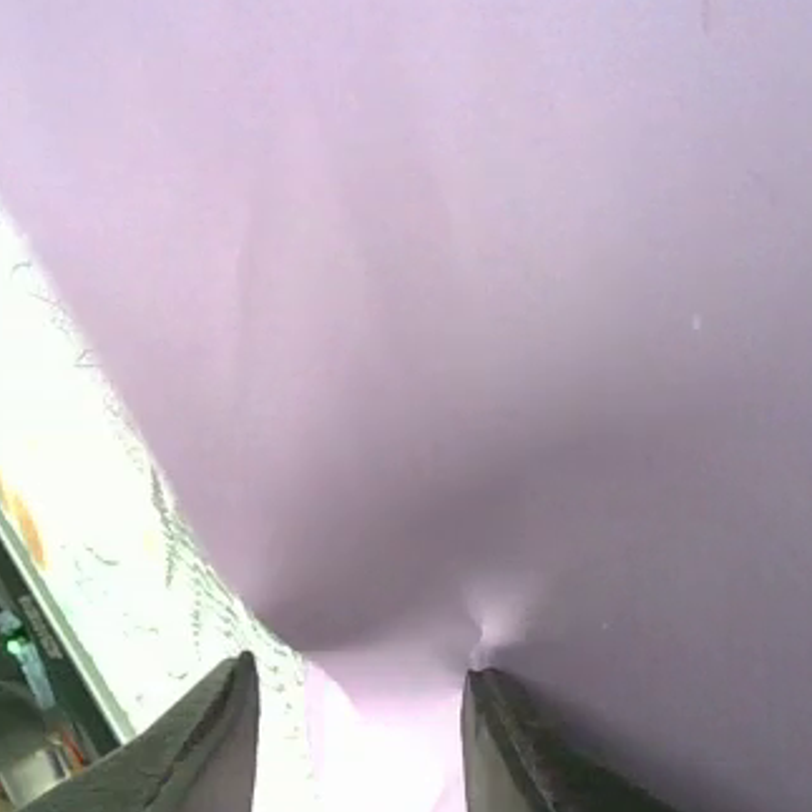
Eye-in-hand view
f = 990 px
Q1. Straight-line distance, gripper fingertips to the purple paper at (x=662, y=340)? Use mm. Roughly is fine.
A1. Roughly 67 mm

